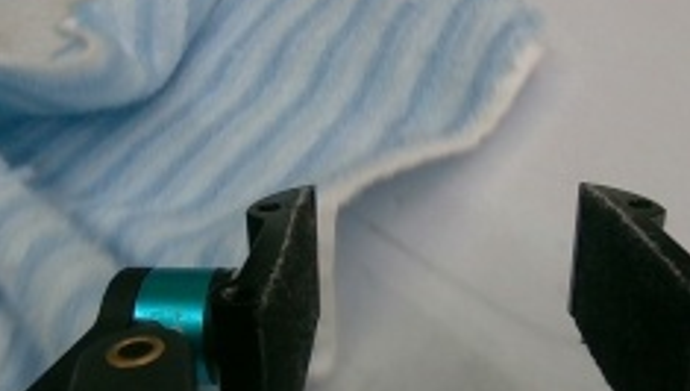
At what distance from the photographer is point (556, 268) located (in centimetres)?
15.5

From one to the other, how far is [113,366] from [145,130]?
6.50 inches

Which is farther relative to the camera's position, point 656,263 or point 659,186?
point 659,186

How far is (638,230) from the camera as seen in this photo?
0.269ft

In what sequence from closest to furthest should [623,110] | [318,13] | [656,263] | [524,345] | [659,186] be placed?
1. [656,263]
2. [524,345]
3. [659,186]
4. [623,110]
5. [318,13]

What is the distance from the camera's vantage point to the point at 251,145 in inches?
8.05

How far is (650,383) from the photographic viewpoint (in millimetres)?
77

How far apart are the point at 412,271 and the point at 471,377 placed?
0.107 feet

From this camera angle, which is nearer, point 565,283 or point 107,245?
point 565,283

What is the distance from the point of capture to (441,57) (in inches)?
8.25

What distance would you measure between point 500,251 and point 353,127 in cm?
6.4

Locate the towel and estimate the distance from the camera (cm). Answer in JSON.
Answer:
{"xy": [245, 83], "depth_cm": 22.5}

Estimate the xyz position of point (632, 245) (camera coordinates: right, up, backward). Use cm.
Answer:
(3.8, -0.7, -8.3)

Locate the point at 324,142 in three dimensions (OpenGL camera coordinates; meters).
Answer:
(-0.006, 0.016, -0.199)

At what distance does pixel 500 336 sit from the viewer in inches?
5.78

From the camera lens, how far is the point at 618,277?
3.41 inches

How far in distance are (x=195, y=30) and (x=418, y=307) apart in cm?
14.6

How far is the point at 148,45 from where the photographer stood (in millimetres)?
235
